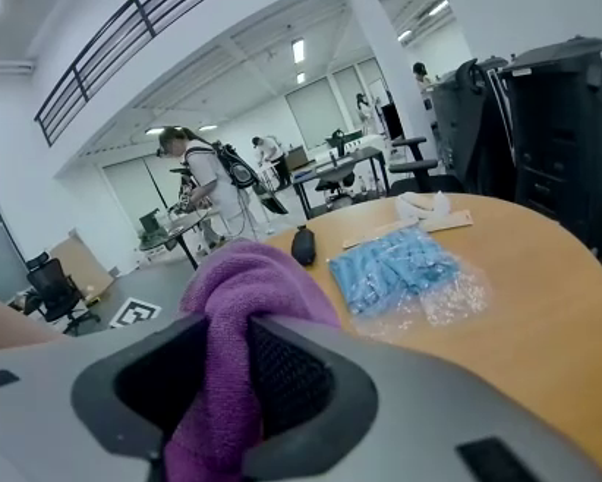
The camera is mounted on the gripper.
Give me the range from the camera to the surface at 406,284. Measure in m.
0.43 metres
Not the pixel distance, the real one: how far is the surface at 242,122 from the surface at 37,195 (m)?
4.98 metres
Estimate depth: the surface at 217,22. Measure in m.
1.44 metres
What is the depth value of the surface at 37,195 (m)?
1.85 metres
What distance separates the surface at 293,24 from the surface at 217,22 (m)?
1.45 metres
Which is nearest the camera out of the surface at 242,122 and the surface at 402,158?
the surface at 402,158
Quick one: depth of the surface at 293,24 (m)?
2.31 metres
